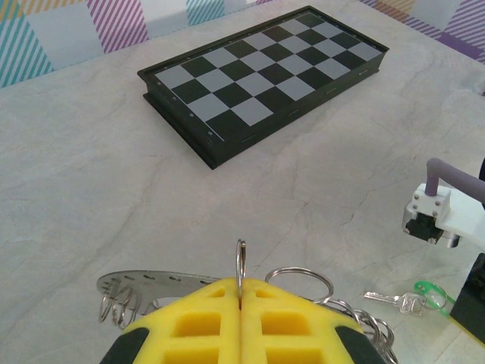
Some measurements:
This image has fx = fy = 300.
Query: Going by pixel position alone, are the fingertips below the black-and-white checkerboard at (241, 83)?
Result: yes
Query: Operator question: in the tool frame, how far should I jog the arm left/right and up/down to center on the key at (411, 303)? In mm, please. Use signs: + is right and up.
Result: [170, -160]
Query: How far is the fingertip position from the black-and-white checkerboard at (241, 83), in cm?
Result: 36
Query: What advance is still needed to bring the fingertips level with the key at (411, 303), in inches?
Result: 5
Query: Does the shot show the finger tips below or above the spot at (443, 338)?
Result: above
